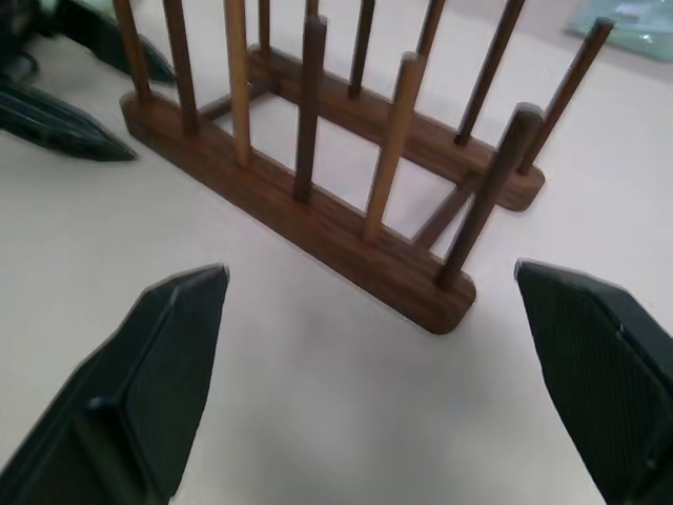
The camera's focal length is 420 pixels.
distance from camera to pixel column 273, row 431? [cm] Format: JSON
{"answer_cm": 14}
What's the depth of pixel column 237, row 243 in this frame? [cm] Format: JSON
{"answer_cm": 19}
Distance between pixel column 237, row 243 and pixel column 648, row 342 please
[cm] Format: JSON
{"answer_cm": 16}
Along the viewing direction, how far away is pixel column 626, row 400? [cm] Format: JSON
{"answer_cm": 6}
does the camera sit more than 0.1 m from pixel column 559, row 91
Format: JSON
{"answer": true}
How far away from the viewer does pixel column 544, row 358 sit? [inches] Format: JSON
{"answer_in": 3}
